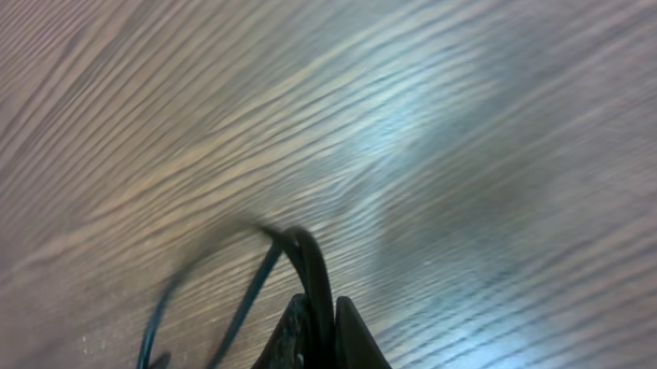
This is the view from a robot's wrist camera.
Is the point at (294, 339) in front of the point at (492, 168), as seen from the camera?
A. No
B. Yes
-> B.
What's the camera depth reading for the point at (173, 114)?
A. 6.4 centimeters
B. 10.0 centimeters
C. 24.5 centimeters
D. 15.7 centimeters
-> C.
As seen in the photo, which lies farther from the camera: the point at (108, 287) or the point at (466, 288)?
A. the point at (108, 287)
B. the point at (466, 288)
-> A.
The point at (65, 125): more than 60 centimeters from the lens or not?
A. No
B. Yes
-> A.
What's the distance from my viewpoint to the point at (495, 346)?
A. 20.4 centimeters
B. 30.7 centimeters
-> A.
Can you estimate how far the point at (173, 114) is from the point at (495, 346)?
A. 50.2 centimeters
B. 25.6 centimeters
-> B.
